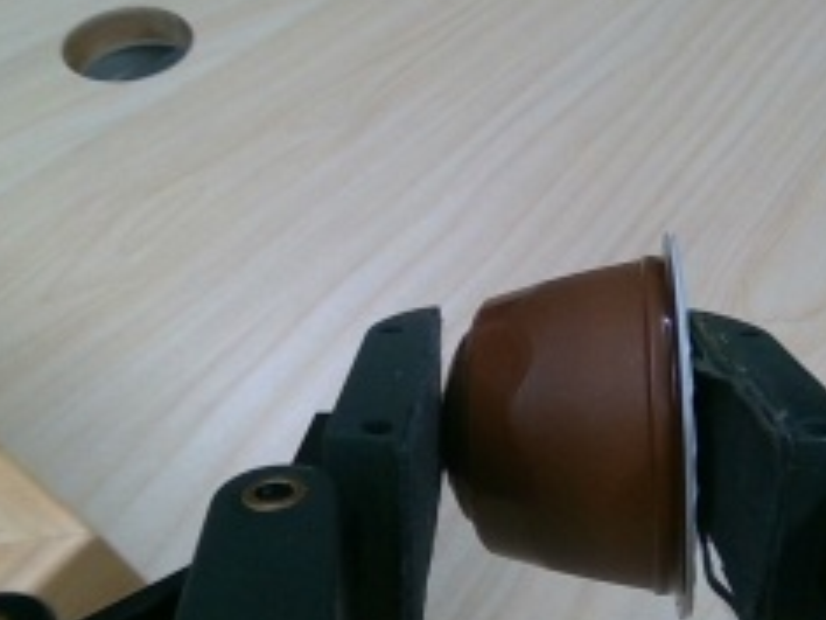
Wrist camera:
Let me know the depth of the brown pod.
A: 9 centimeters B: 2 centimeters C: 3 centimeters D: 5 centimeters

A

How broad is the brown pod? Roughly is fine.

3 centimeters

